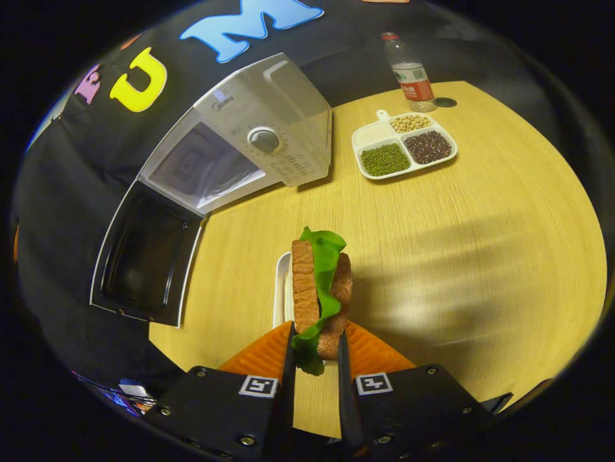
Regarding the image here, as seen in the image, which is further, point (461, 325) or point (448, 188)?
point (448, 188)

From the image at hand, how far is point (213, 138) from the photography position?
30.4cm

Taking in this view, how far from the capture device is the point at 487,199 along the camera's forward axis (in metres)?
0.180

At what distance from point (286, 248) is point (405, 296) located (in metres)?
0.197

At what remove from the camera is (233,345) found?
286mm

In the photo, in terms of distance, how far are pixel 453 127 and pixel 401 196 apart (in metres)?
0.209

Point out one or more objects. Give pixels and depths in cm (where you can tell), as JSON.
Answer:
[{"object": "white divided tray", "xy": [403, 141], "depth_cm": 28.4}, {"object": "table", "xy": [478, 244], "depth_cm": 16.9}, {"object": "small white dish", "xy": [278, 303]}, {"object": "microwave", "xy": [248, 138], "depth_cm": 24.8}, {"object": "bottle", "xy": [410, 74]}, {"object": "sandwich", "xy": [319, 292], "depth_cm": 12.5}]

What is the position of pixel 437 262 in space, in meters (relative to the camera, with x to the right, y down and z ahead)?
(0.143, 0.039, 0.190)

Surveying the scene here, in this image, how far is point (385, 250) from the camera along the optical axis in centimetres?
23.4

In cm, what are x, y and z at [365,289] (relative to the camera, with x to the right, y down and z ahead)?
(6.8, 7.8, 22.4)

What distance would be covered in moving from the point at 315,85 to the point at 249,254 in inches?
20.49

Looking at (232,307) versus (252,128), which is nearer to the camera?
(252,128)

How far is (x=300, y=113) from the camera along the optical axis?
27.1cm

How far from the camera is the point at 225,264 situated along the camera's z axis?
393 mm

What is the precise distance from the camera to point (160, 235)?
0.411 meters

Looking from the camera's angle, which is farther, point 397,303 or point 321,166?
point 321,166

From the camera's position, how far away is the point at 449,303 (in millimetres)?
162

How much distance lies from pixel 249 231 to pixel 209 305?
0.200 meters
